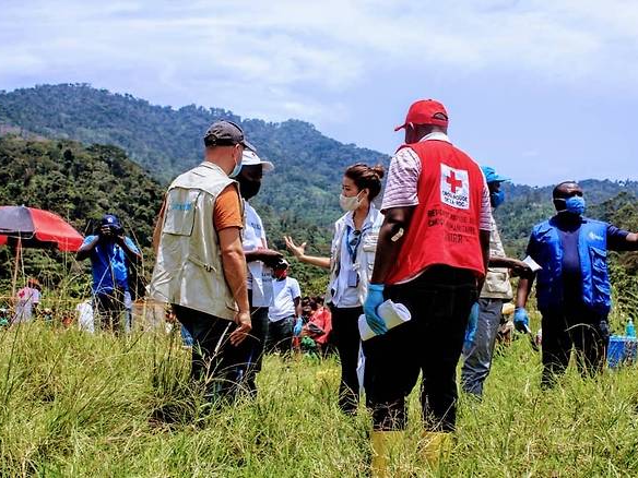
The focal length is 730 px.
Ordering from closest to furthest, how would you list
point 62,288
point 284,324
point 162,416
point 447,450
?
point 447,450, point 162,416, point 62,288, point 284,324

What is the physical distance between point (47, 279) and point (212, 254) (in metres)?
1.50

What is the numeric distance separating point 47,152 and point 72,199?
41.9 ft

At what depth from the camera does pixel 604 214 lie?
131 feet

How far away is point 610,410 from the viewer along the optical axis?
3.10m

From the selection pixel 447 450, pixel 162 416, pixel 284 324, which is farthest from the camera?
pixel 284 324

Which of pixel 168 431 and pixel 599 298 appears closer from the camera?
pixel 168 431

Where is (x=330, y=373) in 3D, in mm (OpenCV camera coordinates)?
(76, 888, 4831)

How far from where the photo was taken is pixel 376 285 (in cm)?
290

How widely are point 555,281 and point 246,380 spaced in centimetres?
215

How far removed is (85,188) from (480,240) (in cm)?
3679

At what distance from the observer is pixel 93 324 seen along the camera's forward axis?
4052 mm

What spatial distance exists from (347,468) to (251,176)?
185 cm

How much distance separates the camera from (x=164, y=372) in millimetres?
3515

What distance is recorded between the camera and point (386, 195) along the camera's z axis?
2.92 m

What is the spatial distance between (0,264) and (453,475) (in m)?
3.64

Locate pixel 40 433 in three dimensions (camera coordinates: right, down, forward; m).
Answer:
(-1.03, 0.72, 2.73)

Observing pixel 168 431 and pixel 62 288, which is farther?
pixel 62 288

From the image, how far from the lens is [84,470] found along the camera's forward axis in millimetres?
2509

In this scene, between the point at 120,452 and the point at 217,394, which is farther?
the point at 217,394

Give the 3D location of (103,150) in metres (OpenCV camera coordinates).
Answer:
(-15.08, -6.22, 51.57)

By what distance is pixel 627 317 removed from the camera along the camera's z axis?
7.21m

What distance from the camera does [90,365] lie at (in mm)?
3381
